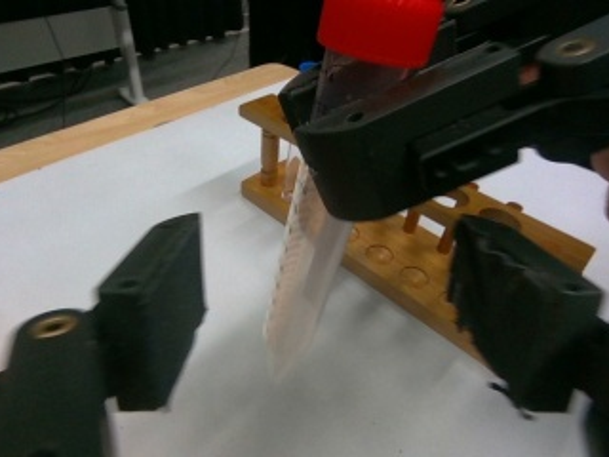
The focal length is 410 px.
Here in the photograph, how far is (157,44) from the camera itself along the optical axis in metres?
2.20

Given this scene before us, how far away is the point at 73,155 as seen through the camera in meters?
0.43

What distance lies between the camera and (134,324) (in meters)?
0.08

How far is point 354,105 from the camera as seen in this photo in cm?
6.5

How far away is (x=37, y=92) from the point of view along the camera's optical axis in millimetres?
1822

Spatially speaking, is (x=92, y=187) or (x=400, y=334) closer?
(x=400, y=334)

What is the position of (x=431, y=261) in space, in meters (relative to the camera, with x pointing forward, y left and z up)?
(0.300, -0.090, -0.024)

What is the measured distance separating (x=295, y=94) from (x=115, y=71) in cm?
231.2

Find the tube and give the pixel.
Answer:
(305, 265)

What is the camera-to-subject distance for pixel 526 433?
228 millimetres

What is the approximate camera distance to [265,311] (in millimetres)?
274

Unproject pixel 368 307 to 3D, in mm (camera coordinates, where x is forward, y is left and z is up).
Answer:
(283, -43, -54)

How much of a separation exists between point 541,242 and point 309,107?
0.19 meters

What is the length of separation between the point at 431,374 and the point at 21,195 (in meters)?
0.35

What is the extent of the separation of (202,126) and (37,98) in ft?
5.83

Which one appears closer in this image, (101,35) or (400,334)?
(400,334)

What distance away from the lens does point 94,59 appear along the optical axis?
6.594 ft

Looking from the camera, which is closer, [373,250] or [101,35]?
[373,250]
